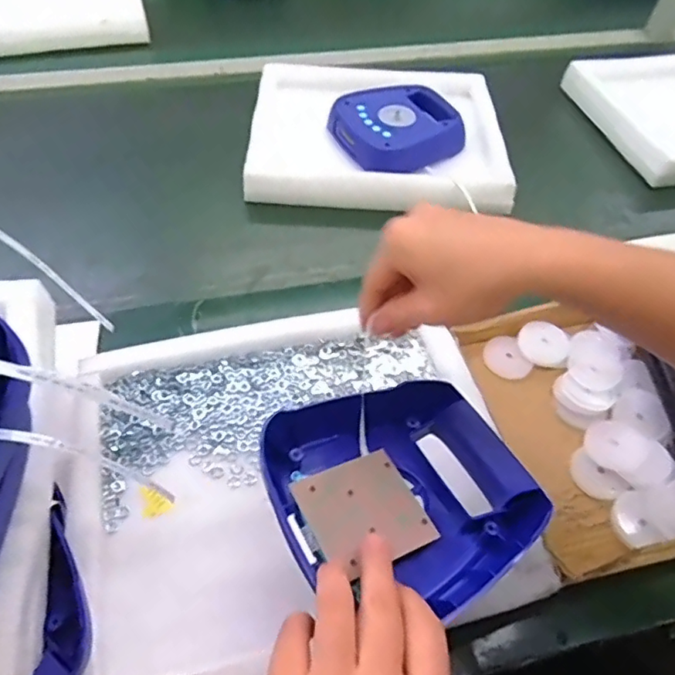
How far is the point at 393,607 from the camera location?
0.300 m

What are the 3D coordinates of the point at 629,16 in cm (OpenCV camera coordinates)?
(59.5, -65.5, 112.3)

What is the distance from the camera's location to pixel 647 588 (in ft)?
1.497

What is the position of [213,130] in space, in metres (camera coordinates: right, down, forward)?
(-0.187, -0.312, 0.823)

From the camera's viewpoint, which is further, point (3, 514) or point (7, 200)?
point (7, 200)

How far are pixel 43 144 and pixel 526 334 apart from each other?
29.43 inches

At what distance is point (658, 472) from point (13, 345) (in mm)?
521

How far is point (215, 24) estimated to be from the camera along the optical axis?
1212 mm

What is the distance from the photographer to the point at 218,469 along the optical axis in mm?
472

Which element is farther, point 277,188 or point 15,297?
point 277,188

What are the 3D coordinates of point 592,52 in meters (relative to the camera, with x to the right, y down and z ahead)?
(0.454, -0.508, 0.979)

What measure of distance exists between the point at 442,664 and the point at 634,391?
0.371m

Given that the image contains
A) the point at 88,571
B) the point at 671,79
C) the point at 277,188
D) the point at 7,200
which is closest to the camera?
the point at 88,571

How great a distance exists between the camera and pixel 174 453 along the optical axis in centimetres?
47.9

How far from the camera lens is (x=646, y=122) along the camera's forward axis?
95.6 centimetres

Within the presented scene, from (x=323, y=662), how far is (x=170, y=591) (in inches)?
6.91

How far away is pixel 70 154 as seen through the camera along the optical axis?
834 millimetres

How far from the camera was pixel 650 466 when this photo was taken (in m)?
0.496

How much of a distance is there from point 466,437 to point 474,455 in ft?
0.048

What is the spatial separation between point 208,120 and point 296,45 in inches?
22.35

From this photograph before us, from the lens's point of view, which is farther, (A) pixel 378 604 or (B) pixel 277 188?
(B) pixel 277 188

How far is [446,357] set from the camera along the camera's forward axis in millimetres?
534

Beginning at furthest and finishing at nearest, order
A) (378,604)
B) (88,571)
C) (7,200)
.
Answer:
(7,200), (88,571), (378,604)
